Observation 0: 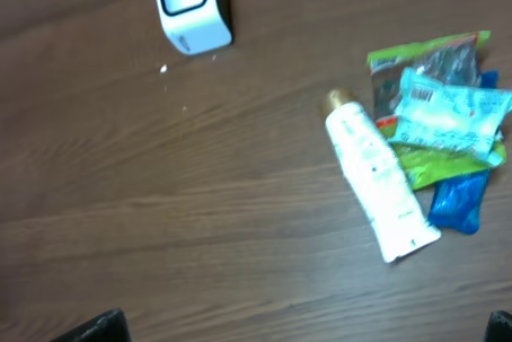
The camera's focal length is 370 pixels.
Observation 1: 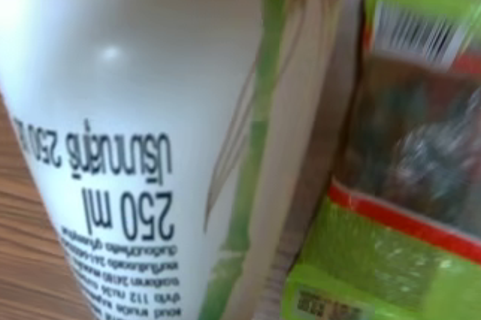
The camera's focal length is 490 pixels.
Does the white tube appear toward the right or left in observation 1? Left
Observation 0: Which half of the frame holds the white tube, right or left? Right
